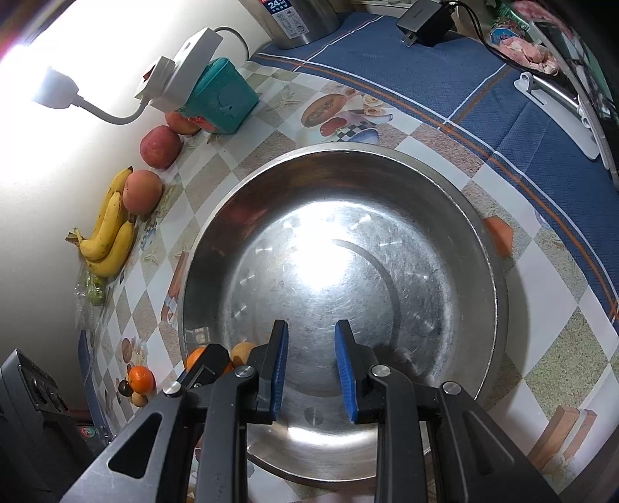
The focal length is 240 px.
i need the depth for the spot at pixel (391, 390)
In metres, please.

Approximately 0.065 m

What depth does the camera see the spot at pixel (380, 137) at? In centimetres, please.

Approximately 16.8 cm

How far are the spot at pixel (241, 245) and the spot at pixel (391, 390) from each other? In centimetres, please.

Approximately 16.9 cm

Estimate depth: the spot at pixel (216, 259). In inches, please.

Approximately 7.7 in

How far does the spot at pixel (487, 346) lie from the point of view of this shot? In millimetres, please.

Approximately 89 mm

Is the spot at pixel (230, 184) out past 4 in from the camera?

Yep

